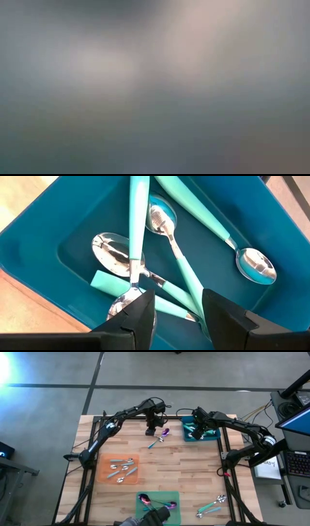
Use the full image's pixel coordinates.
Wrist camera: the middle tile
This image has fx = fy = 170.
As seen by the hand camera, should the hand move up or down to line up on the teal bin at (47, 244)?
up
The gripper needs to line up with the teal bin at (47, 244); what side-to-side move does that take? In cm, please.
left 12.2 centimeters
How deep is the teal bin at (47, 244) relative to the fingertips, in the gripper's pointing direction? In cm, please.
around 6.0 centimeters
